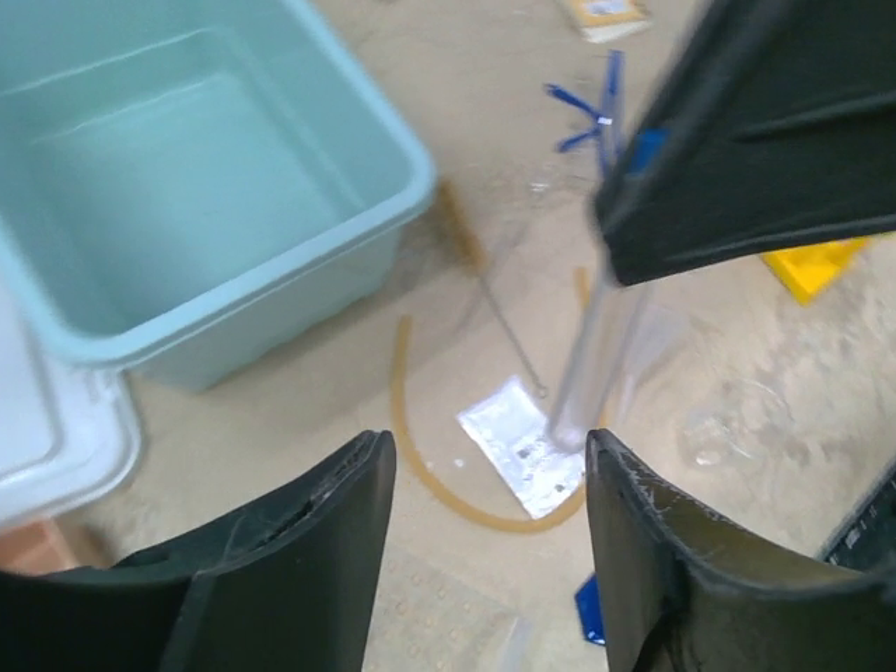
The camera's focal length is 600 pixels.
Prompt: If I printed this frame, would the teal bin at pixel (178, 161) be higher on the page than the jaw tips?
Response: Yes.

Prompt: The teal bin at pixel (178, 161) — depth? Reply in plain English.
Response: The teal bin has a depth from the camera of 46.4 cm.

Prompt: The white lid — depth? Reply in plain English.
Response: The white lid has a depth from the camera of 36.9 cm.

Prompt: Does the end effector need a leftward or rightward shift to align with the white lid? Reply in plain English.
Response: Horizontally, the white lid is offset from the gripper to the left.

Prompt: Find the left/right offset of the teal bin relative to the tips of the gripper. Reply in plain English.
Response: Laterally, the teal bin lies away from the gripper tips by 25.8 cm left.

